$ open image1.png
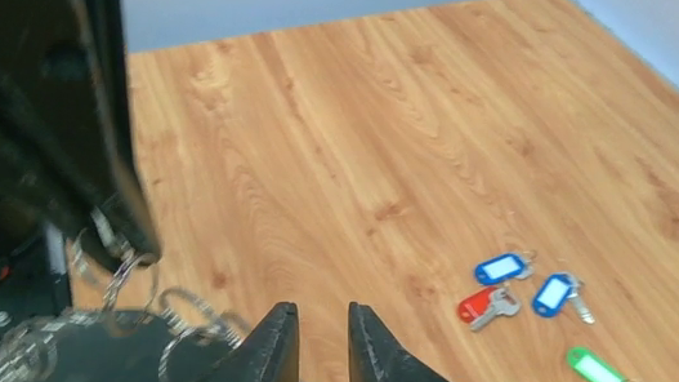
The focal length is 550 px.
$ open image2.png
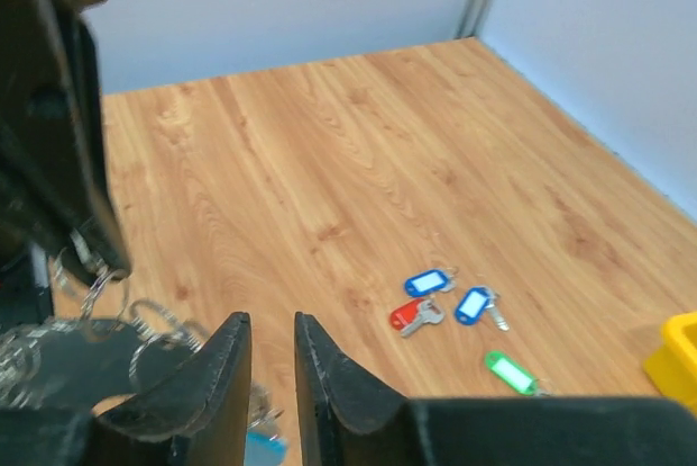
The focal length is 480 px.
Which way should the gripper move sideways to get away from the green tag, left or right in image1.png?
left
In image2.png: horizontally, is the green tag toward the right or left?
right
